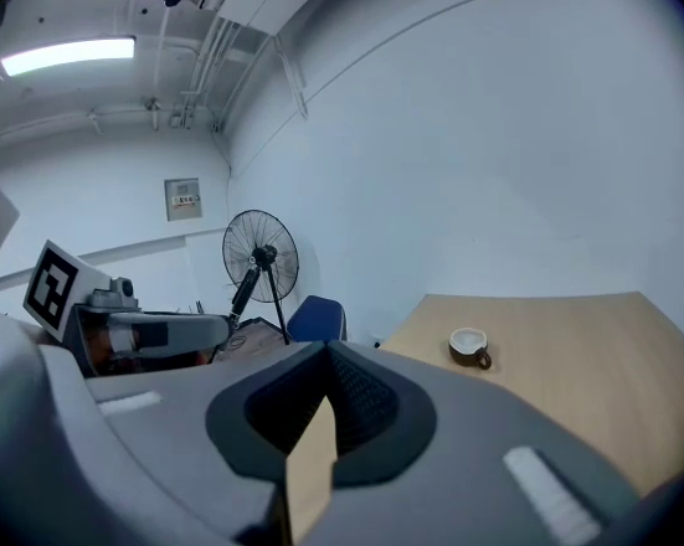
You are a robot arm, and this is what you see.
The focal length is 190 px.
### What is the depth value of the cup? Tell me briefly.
About 0.43 m from the camera.

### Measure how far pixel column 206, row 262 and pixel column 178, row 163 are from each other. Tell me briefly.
About 1.50 m apart.

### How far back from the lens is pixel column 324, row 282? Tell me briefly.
Around 1.44 m.

